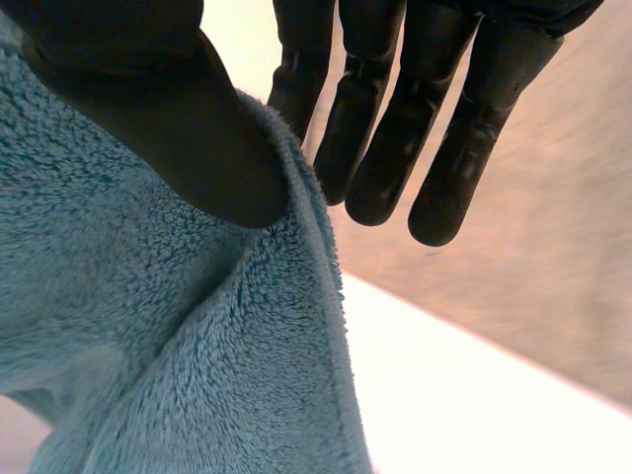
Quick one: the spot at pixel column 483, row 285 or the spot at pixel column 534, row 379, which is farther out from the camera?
The spot at pixel column 483, row 285.

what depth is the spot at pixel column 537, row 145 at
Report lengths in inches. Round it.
21 inches.

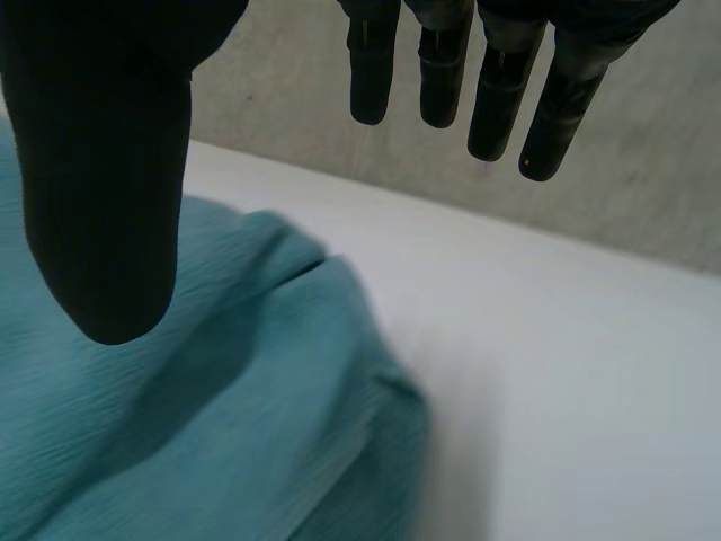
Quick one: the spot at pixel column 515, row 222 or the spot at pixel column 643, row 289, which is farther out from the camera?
The spot at pixel column 515, row 222.

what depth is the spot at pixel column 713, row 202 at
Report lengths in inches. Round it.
24 inches.

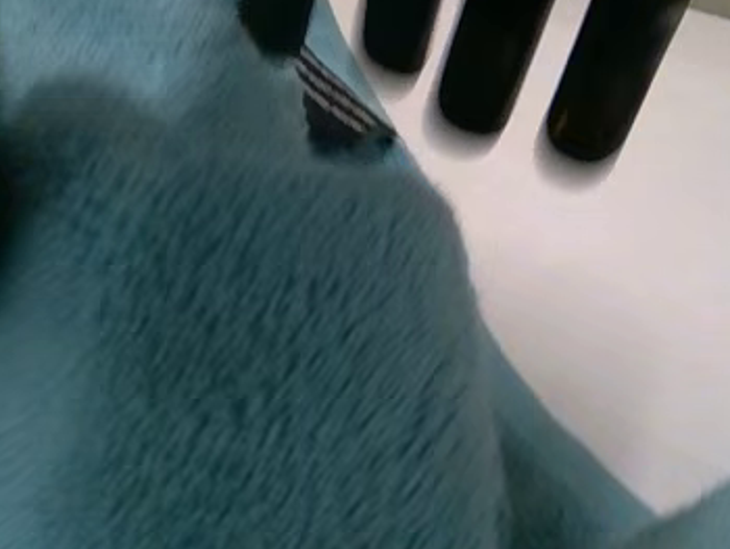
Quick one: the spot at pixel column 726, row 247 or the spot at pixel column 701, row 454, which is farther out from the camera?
The spot at pixel column 726, row 247.

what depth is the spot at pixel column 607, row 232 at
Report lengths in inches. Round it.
16 inches.

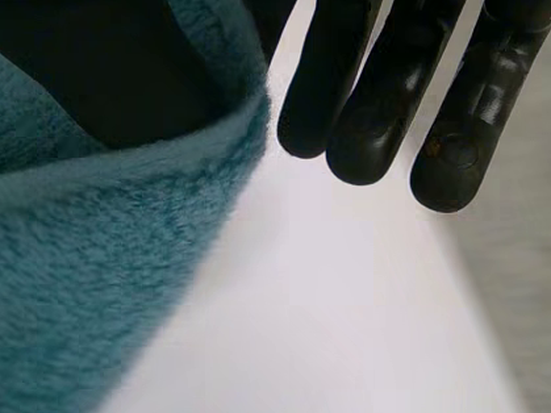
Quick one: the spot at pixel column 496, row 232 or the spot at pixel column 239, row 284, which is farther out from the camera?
The spot at pixel column 496, row 232.

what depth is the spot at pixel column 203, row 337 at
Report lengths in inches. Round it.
13 inches.

